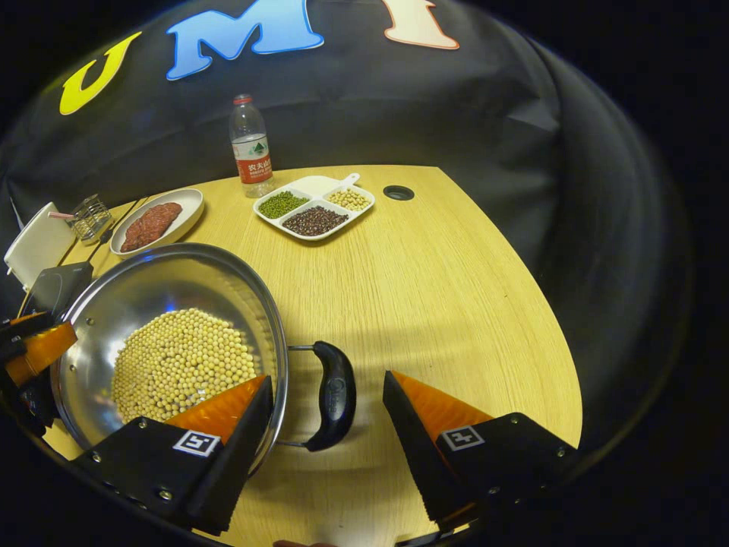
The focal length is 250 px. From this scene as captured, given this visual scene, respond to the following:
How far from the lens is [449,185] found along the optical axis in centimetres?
44.6

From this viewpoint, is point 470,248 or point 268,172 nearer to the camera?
point 470,248

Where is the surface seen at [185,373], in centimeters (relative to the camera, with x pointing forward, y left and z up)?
(16.1, 16.0, -10.6)

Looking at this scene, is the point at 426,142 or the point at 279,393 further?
the point at 426,142

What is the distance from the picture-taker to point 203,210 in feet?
1.232

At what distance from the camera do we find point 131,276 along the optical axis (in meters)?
0.173

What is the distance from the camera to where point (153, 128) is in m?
0.302

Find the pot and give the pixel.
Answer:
(160, 281)

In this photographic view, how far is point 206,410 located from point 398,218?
1.126 ft

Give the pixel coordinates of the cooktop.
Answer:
(55, 285)

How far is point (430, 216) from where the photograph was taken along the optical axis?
0.362m

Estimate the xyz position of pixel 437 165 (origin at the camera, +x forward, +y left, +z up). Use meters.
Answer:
(0.508, -0.182, 0.284)

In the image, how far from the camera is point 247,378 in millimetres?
168

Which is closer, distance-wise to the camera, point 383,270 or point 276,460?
point 276,460

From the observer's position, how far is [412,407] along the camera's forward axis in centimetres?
10.2

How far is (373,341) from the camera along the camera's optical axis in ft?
0.698

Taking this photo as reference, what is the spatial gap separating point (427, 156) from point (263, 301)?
1.695ft

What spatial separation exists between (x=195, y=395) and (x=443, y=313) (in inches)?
9.99

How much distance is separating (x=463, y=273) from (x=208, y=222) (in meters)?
0.400
